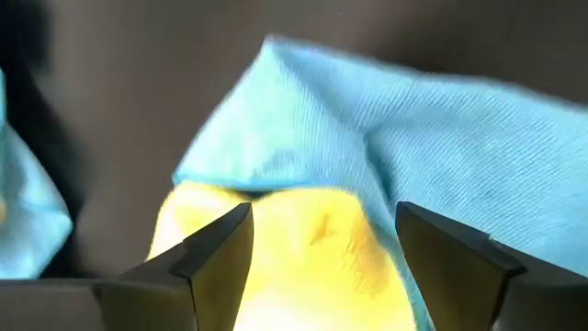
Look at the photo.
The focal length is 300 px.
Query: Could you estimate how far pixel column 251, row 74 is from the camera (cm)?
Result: Estimated at 14.3cm.
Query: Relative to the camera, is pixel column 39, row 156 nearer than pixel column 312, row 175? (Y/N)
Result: N
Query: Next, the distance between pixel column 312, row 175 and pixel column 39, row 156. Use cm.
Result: That's roughly 22.1cm.
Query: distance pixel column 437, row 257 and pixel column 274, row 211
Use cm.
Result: It's about 6.7cm.
